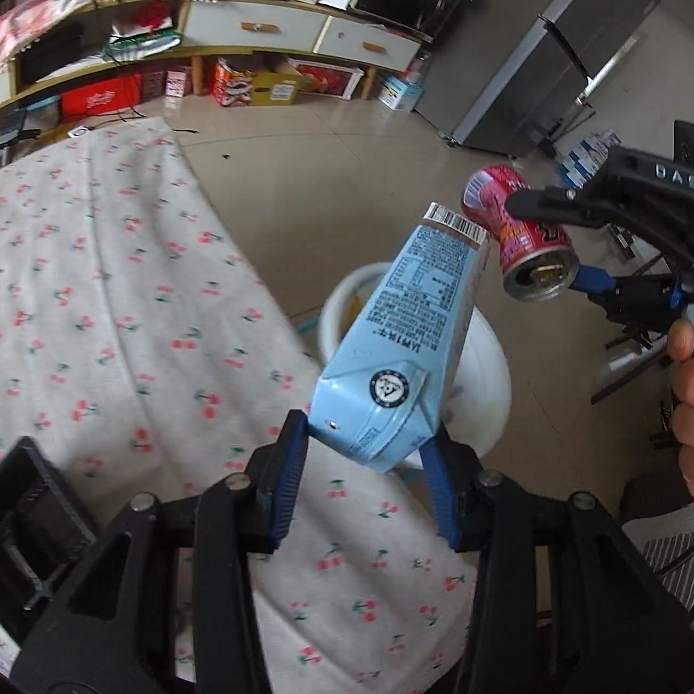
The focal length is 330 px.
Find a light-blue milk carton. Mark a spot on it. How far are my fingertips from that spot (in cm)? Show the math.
Where the fingertips would meet: pixel (361, 421), depth ≈ 13.1 cm
Light-blue milk carton: pixel (379, 396), depth ≈ 9.0 cm
Ahead = object depth - fingertip depth = 9.0 - 13.1 = -4.1 cm
Right of the fingertips ≈ 0.5 cm
Down from the fingertips ≈ -1.8 cm
Straight-line distance = √(ahead² + right² + down²) = √((-4.1)² + 0.5² + (-1.8)²) = 4.5 cm
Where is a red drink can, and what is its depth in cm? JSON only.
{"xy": [539, 263], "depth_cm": 14.0}
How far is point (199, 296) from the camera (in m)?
0.189
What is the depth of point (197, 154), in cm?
65.4
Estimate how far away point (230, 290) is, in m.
0.201
